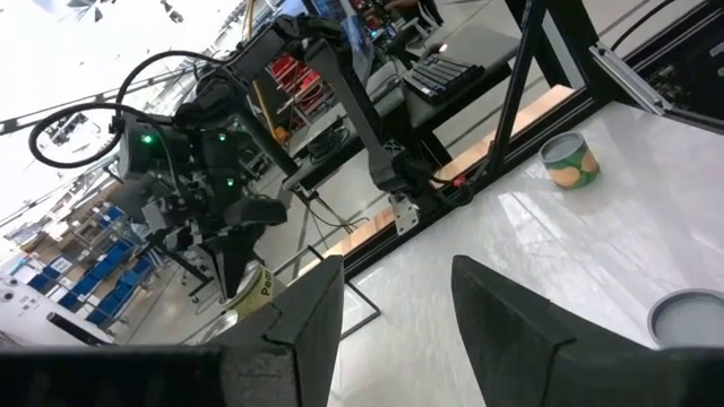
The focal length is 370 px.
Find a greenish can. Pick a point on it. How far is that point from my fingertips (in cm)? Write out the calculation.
Where the fingertips would meet: at (399, 271), depth ~ 11.0 cm
Greenish can: at (567, 156), depth ~ 50.7 cm
Ahead = object depth - fingertip depth = 50.7 - 11.0 = 39.7 cm
Right of the fingertips ~ 27.1 cm
Down from the fingertips ~ -8.9 cm
Total distance = sqrt(ahead**2 + right**2 + down**2) = sqrt(39.7**2 + 27.1**2 + (-8.9)**2) = 48.9 cm
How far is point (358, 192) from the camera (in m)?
3.332
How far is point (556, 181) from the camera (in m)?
0.546
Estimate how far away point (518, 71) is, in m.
0.593
